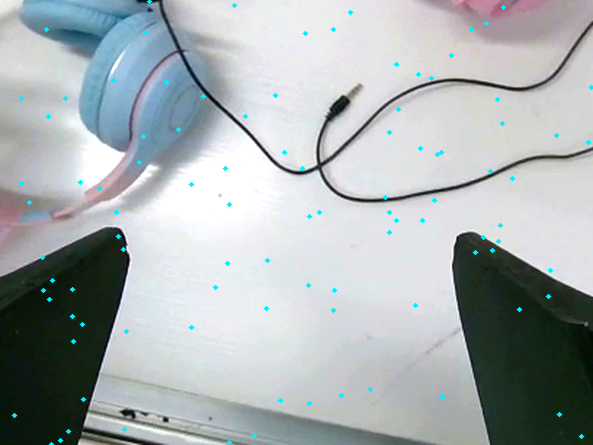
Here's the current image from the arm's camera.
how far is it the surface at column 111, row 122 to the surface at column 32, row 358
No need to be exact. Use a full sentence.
The vector from the surface at column 111, row 122 to the surface at column 32, row 358 has a length of 0.26m.
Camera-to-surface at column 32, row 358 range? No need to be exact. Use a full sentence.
The camera sees the surface at column 32, row 358 at a depth of 0.10m.
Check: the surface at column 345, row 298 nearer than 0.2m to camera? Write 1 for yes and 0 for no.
0
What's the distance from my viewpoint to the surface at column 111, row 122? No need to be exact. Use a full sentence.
The camera is separated from the surface at column 111, row 122 by 0.34m.
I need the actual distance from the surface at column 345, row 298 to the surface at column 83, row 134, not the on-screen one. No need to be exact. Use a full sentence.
The segment joining the surface at column 345, row 298 and the surface at column 83, row 134 has a length of 0.22m.
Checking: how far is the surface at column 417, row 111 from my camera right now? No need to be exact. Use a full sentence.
Relative to the camera, the surface at column 417, row 111 sits at a depth of 0.40m.
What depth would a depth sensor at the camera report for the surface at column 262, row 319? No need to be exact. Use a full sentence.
The distance from the camera to the surface at column 262, row 319 is 0.40m.
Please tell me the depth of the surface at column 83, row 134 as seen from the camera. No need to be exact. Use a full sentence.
The estimated depth of the surface at column 83, row 134 from the camera is 0.41m.
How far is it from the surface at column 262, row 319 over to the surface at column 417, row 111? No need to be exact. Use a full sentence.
As the crow flies, the surface at column 262, row 319 to the surface at column 417, row 111 is 0.18m.
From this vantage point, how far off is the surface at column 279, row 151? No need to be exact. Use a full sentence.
Along the camera's viewing axis, the surface at column 279, row 151 is 0.40m out.
